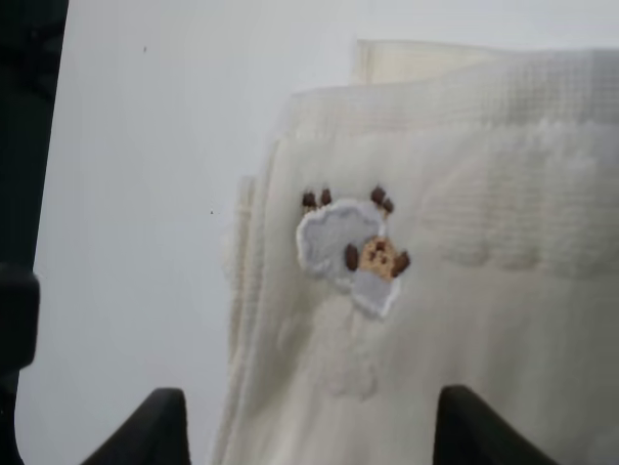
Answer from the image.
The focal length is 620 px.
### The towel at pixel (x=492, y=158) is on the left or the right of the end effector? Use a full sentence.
The towel at pixel (x=492, y=158) is positioned to the gripper's right.

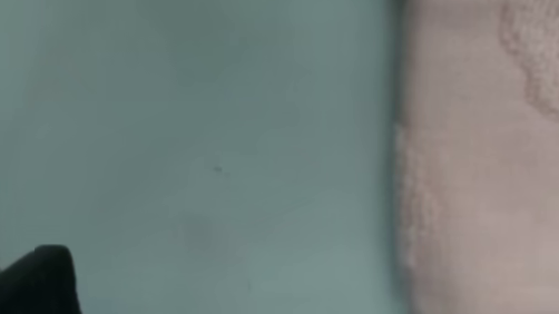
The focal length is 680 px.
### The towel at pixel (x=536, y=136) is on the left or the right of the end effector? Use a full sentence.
The towel at pixel (x=536, y=136) is positioned to the gripper's right.

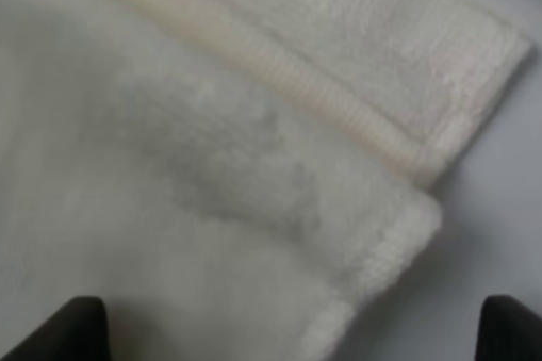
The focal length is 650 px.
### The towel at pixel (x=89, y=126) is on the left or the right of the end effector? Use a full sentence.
The towel at pixel (x=89, y=126) is positioned to the gripper's left.

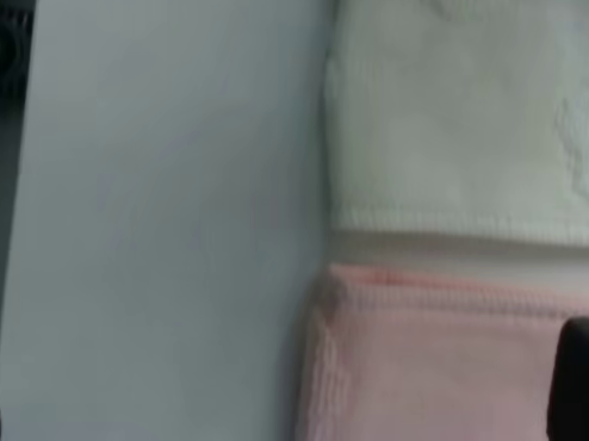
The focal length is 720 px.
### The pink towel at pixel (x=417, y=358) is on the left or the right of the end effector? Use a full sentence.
The pink towel at pixel (x=417, y=358) is positioned to the gripper's right.

